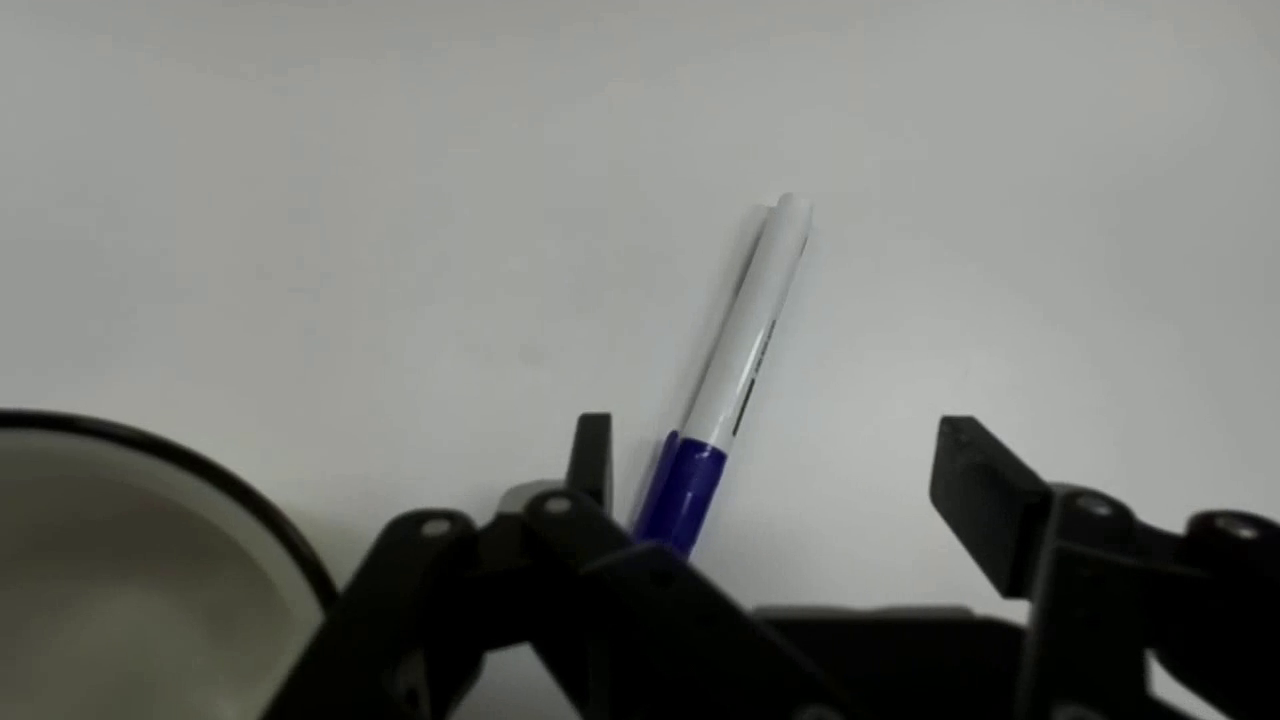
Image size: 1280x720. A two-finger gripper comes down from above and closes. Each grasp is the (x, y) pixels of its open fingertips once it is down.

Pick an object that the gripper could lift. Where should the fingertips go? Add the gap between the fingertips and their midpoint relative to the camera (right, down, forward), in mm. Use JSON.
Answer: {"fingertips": [[633, 427], [737, 496]], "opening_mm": 40, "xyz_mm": [13, 30, 225]}

